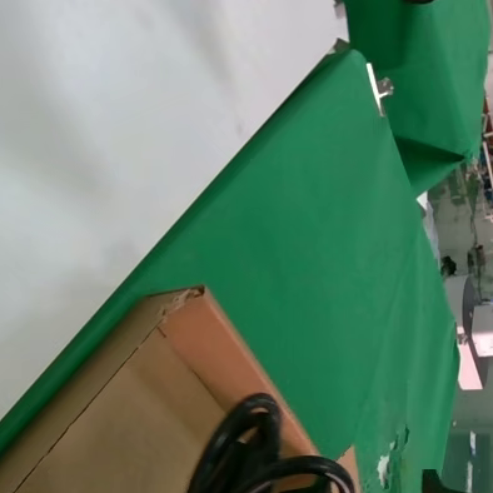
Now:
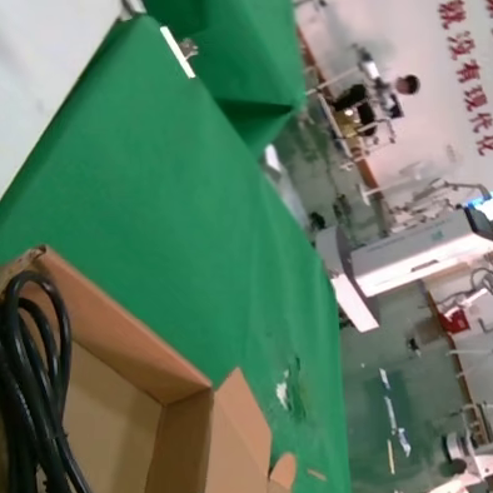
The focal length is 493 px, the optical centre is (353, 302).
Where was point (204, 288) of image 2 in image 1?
[338, 340]
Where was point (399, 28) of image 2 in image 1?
out of view
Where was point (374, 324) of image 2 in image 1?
[478, 386]
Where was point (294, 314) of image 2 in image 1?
[415, 380]
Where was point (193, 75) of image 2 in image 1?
[382, 115]
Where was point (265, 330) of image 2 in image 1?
[384, 395]
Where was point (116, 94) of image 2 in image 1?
[310, 126]
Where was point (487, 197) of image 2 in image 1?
out of view
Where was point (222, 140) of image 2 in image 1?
[392, 184]
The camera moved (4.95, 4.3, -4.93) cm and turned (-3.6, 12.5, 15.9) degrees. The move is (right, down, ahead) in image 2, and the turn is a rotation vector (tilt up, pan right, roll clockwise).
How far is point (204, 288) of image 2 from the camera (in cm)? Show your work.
Match in image 1: (338, 340)
Lens distortion: small
Corrected for the turn = (338, 340) rotated by (3.6, -12.5, -15.9) degrees = (237, 328)
Shift in y = 328 - 288 = 40 px
Pixels from centre = 328 - 302 = 26 px
Depth = (focal length * move down - pixels from centre * move ahead) / shift = (493 * 4.3 - 26 * (-4.93)) / 40 = (2119.9 - (-128.18)) / 40 = 2248.08 / 40 = 56.2 cm
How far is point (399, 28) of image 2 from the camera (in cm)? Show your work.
Match in image 1: out of view, so can't triangulate
Estimated depth: about 522.5 cm
